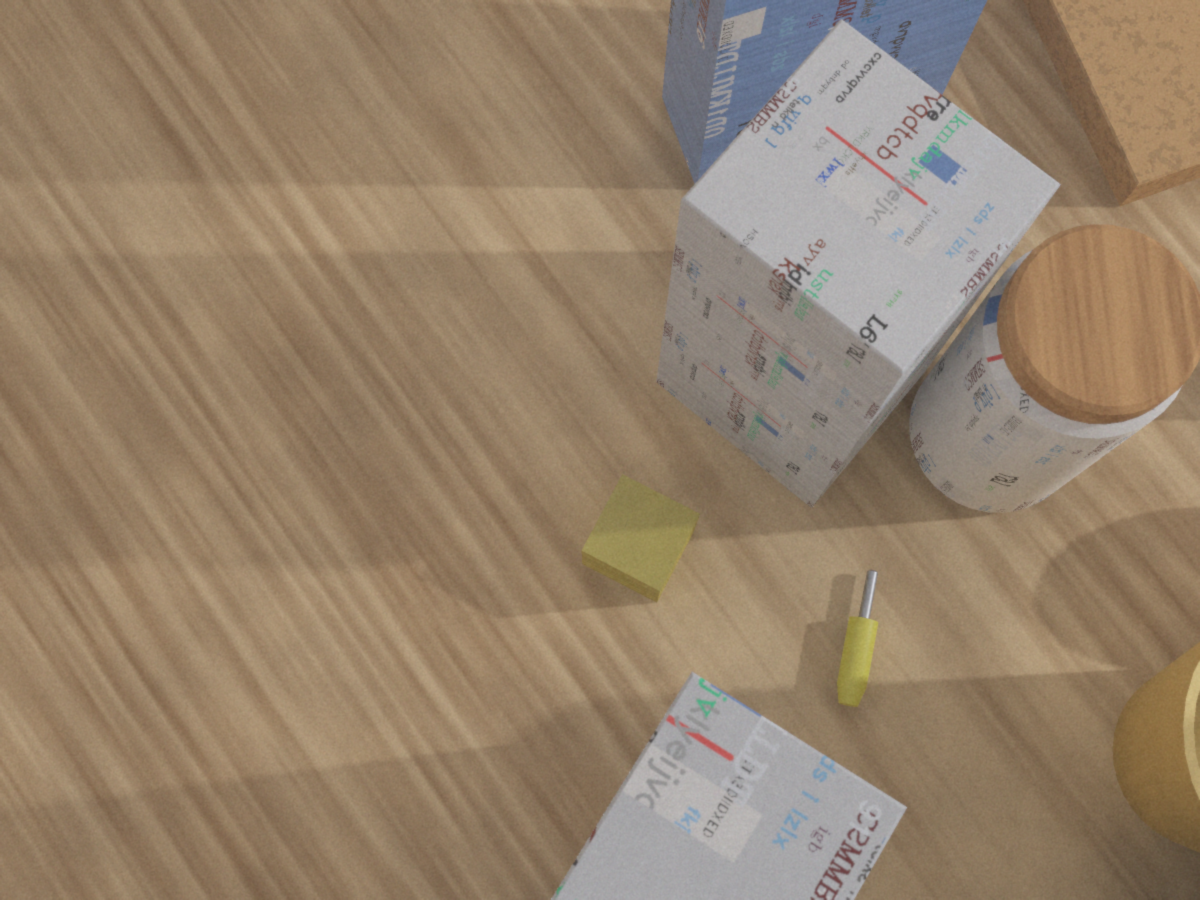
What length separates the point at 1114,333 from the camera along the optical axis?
463 millimetres

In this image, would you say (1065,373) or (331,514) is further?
(331,514)

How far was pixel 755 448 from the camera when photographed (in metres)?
0.583

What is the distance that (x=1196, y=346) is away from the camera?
1.515 feet

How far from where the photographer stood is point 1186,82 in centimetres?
61.0

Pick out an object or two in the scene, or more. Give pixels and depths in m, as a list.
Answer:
- plug [858,648]: 0.575 m
- cube [639,538]: 0.563 m

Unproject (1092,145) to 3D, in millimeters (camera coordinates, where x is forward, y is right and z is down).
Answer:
(626, 187, -116)

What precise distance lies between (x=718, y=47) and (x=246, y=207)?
20.6 centimetres

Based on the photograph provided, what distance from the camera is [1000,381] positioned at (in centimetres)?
47.9

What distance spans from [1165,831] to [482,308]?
0.985 ft

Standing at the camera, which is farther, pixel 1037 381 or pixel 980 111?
pixel 980 111

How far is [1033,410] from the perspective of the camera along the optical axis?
0.476m

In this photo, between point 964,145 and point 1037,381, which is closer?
point 964,145

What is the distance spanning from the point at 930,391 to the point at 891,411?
3.9 cm

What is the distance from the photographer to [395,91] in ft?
2.073

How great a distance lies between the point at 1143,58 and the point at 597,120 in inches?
8.05

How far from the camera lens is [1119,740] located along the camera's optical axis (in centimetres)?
56.6

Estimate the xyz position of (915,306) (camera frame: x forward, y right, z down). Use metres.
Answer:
(0.422, 0.081, -0.037)
